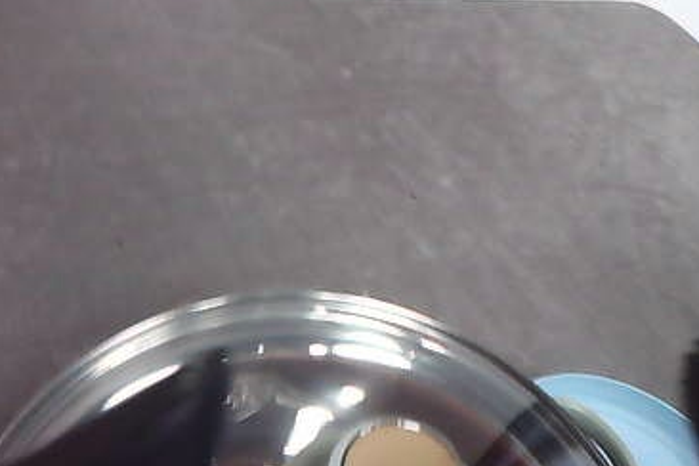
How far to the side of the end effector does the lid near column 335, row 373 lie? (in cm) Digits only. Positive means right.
-5.5
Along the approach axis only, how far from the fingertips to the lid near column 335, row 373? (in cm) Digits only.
21.0
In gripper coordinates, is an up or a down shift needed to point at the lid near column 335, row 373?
down
